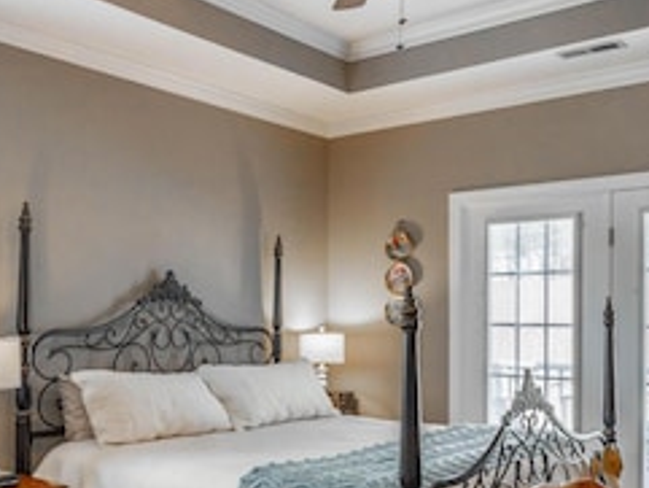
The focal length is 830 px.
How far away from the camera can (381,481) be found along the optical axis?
286cm

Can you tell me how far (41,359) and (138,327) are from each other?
2.09 feet

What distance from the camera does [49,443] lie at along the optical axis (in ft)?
13.2

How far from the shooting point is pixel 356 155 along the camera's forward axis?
5938 millimetres

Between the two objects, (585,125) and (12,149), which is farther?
(585,125)

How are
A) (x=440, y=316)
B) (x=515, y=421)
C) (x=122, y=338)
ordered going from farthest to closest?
(x=440, y=316), (x=122, y=338), (x=515, y=421)

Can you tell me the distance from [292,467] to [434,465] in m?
0.55

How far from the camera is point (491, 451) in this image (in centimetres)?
297

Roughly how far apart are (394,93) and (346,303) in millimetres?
1467

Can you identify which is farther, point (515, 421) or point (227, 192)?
point (227, 192)

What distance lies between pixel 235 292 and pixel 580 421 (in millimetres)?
2213

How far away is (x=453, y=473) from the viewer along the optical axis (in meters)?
2.99

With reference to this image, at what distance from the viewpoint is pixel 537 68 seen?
16.0 feet

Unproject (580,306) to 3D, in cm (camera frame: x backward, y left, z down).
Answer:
(-493, -148, 38)

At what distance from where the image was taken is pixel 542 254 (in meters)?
5.11

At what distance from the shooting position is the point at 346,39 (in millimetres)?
5233

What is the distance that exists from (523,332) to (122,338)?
7.95 feet

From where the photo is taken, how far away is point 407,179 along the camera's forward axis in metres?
5.65

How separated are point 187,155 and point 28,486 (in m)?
2.26

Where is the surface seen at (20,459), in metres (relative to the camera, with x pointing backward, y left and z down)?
(-3.83, 1.46, 1.04)

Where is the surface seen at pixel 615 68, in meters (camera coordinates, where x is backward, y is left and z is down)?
(-4.83, -1.59, -0.94)

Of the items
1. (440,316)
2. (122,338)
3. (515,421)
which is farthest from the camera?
(440,316)
